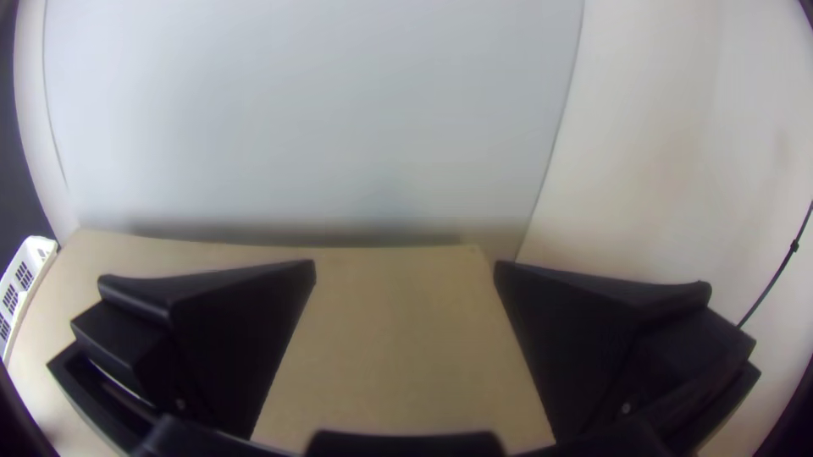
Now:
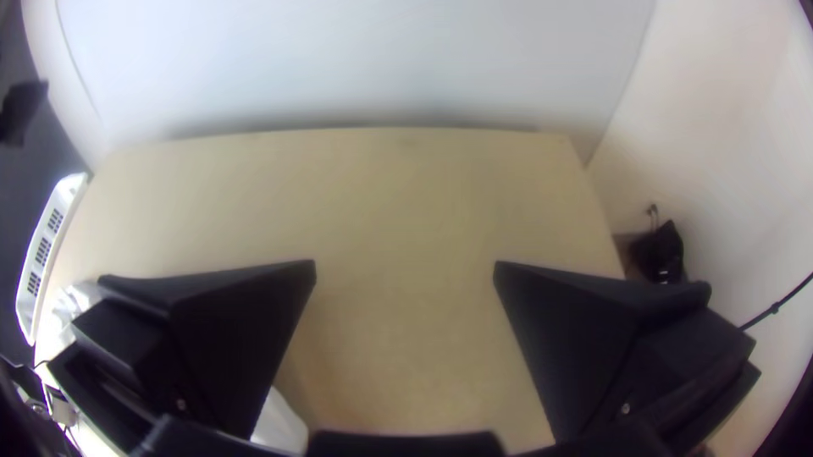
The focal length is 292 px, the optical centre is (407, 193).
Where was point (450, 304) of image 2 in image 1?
[364, 394]
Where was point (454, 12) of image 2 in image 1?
[376, 142]
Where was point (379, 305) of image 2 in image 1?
[307, 394]
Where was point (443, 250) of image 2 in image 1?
[357, 353]
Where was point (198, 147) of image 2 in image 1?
[158, 247]
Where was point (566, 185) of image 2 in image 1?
[471, 293]
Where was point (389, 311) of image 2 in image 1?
[315, 398]
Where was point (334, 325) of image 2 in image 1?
[272, 407]
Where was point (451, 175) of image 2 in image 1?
[367, 291]
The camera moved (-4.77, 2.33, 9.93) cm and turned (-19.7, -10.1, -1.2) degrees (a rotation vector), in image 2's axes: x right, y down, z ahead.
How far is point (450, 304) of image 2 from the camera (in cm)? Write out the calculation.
In image 1: (364, 394)
Lens distortion: too large to triangulate
Estimated depth: about 31.4 cm
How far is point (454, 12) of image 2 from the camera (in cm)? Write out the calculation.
In image 1: (376, 142)
Lens distortion: too large to triangulate
Estimated depth: about 50.1 cm
